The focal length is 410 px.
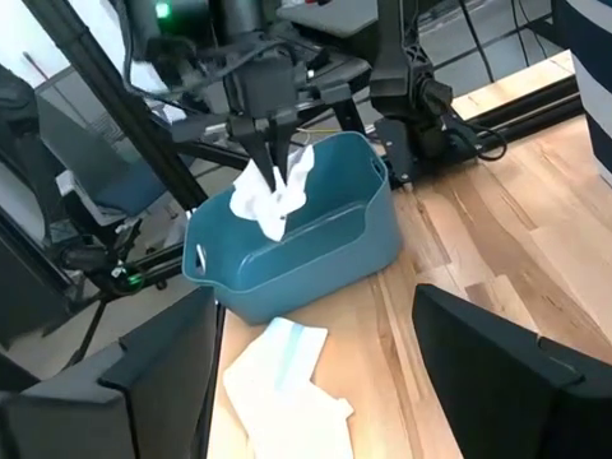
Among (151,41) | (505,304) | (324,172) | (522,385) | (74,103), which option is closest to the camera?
(522,385)

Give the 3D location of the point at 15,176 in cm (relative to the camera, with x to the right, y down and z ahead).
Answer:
(-174.7, -31.9, 235.5)

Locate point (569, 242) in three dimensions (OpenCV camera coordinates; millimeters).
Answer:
(275, 14, 445)

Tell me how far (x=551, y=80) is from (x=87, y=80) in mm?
669

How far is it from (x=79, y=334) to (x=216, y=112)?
2.329 metres

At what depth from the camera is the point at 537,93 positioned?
631 millimetres

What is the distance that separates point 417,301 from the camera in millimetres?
104

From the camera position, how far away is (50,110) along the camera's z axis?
1.969 meters

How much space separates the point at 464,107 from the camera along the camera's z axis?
2.337 feet

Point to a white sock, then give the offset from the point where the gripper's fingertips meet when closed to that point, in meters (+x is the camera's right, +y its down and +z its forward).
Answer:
(273, 198), offset (-0.038, -0.051, 0.312)

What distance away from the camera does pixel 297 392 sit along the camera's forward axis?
443 mm

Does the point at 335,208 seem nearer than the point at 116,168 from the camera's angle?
Yes

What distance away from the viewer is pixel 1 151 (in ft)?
7.105

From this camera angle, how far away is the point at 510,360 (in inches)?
2.74

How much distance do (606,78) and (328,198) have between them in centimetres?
35.4

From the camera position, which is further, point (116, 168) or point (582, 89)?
point (116, 168)

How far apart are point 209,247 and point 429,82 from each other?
374 millimetres

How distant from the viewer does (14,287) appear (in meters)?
2.334
